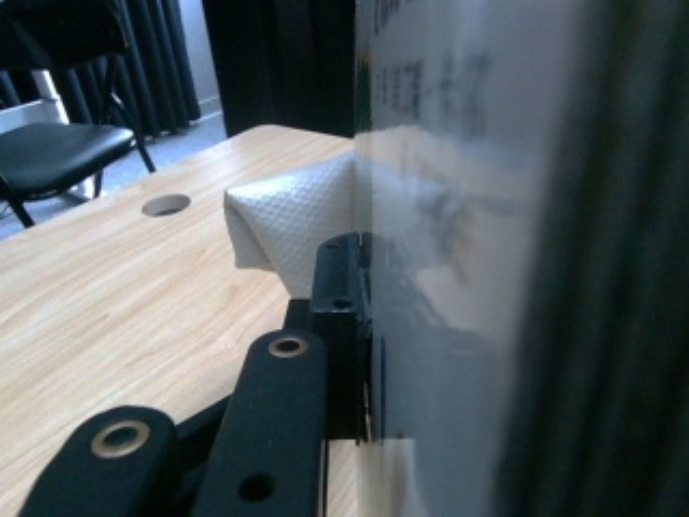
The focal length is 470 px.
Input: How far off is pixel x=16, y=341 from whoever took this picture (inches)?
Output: 12.8
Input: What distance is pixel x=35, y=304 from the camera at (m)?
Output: 0.360
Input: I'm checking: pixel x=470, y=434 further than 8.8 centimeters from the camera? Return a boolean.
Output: false
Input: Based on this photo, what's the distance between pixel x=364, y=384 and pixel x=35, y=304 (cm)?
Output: 35.5
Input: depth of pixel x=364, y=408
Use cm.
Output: 10.1
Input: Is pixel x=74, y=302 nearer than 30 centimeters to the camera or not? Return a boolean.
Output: false
